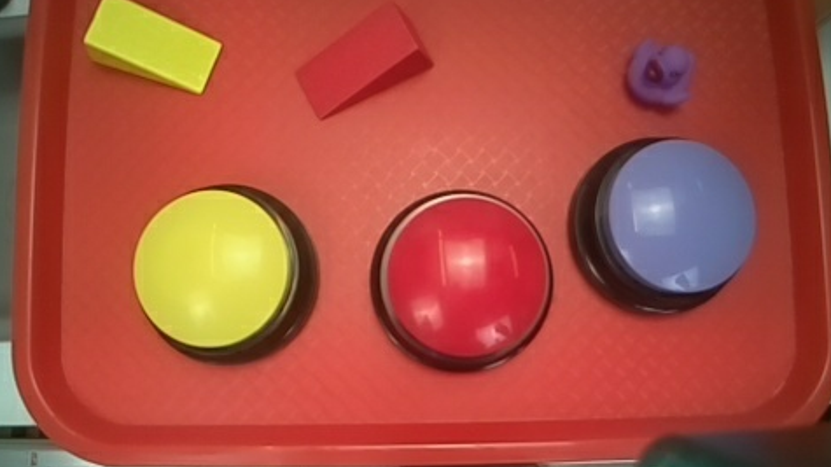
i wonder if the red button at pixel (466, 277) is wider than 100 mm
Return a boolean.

false

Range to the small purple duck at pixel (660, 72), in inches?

11.0

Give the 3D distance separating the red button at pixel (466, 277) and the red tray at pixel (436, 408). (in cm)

7.1

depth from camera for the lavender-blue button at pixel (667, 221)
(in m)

0.261

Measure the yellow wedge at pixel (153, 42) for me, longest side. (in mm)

61

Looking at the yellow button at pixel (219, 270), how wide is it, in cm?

7.3

